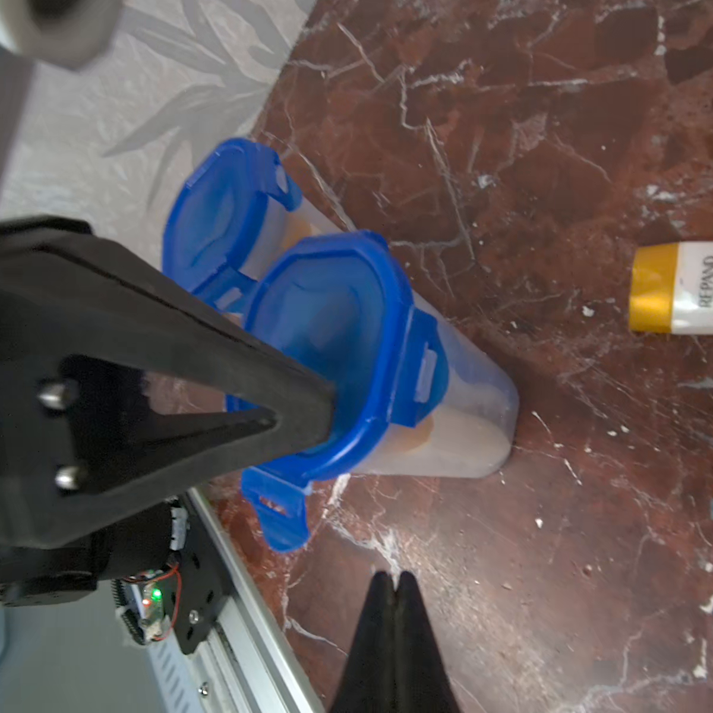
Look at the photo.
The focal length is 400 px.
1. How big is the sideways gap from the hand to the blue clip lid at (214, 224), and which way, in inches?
3.5 in to the left
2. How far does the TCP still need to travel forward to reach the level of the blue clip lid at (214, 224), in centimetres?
14.5 cm
